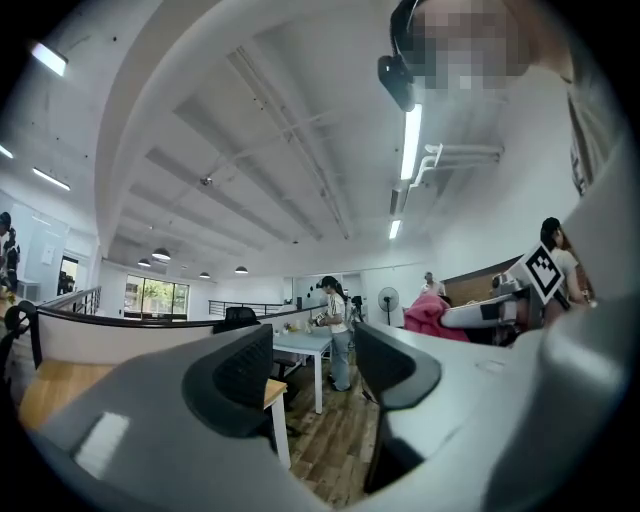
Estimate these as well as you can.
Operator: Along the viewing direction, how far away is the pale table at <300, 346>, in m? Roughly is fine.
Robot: 1.4m.
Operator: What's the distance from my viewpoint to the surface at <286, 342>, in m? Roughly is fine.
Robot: 1.5m.
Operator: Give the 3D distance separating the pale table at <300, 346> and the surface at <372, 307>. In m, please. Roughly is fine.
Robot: 4.3m.
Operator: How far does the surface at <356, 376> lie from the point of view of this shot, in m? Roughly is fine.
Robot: 1.9m.
